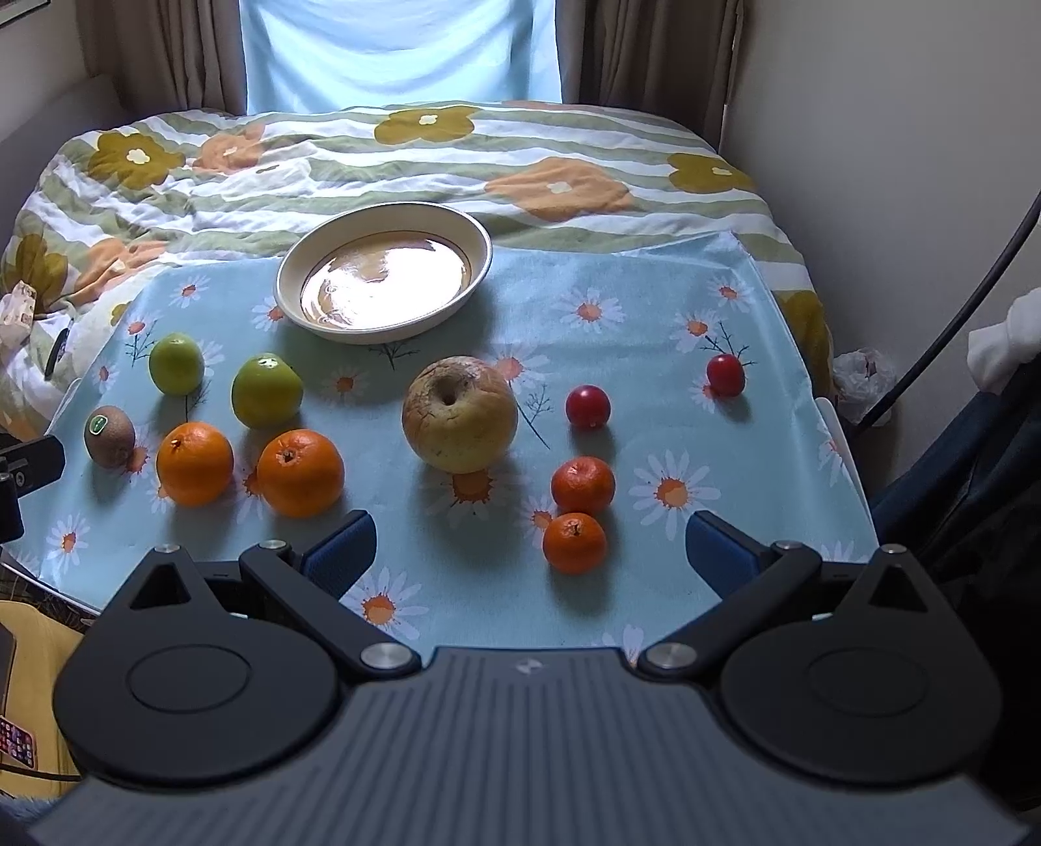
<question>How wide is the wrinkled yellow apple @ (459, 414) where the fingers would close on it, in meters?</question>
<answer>about 0.072 m</answer>
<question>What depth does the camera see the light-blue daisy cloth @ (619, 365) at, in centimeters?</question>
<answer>about 38.5 cm</answer>
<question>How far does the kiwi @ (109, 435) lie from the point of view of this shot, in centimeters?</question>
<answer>about 28.2 cm</answer>
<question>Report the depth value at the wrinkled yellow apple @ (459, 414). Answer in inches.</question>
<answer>about 10.9 in</answer>
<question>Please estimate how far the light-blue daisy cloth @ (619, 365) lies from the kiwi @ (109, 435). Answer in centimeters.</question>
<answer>about 42.5 cm</answer>
